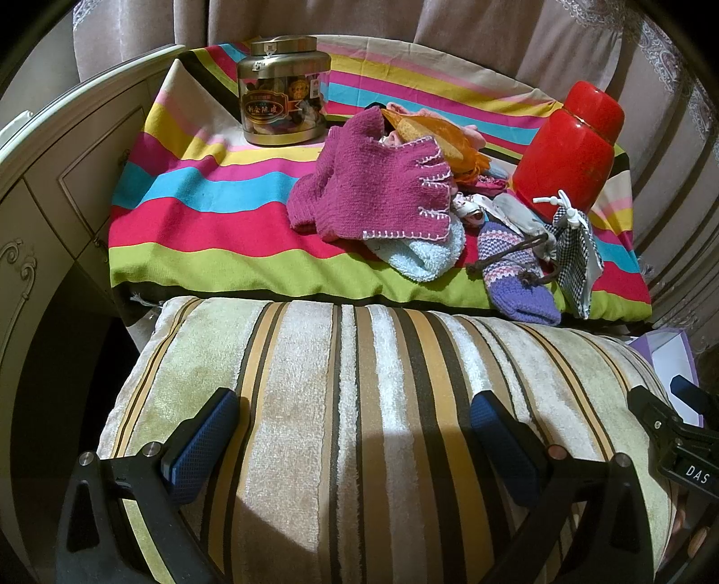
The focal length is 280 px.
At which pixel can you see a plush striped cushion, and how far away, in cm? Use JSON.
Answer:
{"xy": [360, 404], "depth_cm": 11.2}

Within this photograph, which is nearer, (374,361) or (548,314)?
(374,361)

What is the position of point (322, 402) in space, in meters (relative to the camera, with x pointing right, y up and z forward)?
(-0.014, -0.040, 0.112)

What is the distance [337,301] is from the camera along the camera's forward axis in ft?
0.710

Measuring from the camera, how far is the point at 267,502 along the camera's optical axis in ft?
0.252

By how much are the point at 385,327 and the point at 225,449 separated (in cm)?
10.1

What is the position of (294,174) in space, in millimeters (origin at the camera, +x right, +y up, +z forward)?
(-72, 161, 300)

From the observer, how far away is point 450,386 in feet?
0.394

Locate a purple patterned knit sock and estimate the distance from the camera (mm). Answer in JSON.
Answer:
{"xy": [513, 278], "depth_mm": 204}

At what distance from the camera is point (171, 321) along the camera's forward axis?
0.497ft

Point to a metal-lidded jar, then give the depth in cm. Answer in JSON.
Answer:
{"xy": [281, 90], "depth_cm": 26.6}

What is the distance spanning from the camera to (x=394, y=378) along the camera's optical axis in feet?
0.405

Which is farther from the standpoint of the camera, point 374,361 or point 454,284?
point 454,284

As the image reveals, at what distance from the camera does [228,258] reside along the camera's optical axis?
216mm

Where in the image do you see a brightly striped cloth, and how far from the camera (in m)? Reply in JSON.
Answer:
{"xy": [202, 216], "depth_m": 0.243}

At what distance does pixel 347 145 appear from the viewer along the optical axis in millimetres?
195

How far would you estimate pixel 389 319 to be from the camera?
156 mm

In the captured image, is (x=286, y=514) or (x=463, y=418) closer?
(x=286, y=514)

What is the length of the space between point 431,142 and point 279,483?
264 millimetres

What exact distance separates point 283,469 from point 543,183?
1.356ft

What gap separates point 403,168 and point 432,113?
0.129 metres
